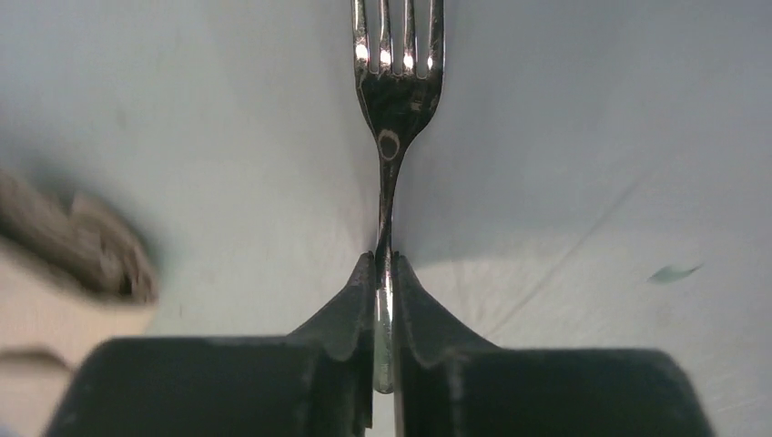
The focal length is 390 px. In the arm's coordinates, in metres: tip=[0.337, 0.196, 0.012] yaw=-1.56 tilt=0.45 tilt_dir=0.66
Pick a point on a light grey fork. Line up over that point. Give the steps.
Light grey fork: pixel (398, 95)
Going straight down, the gripper lands at: (387, 258)
Gap right in the image ≈ 0.005 m
Gap up in the image ≈ 0.064 m
Image right, in the arm's axes = (cos(yaw), sin(yaw)) = (cos(-1.56), sin(-1.56)) = (0.011, -1.000)
Image up, in the arm's axes = (-sin(yaw), cos(yaw)) = (1.000, 0.011)
Move = gap right × image right + gap up × image up = 0.005 × (0.011, -1.000) + 0.064 × (1.000, 0.011) = (0.064, -0.004) m
Target = tip + move = (0.337, 0.196) + (0.064, -0.004) = (0.401, 0.192) m
Length of the move = √(0.064² + (-0.004)²) = 0.064 m
Already lined up (within 0.02 m)? 0.064 ≥ 0.02, so no
